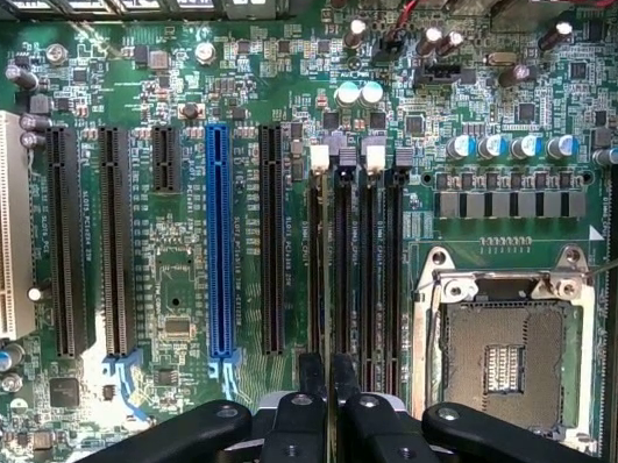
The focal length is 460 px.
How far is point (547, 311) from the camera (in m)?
0.19
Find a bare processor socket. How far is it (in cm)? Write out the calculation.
Pixel: (505, 362)
Edge pixels: (413, 347), (594, 345)
Apparent span = √((594 - 413)² + (347 - 345)²) = 181 px
Physical span ≈ 7.8 cm
Distance from the camera = focal length × physical span / apparent span = 460 × 7.8 / 181 = 19.8 cm
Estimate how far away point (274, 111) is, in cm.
18.5
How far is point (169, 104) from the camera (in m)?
0.18
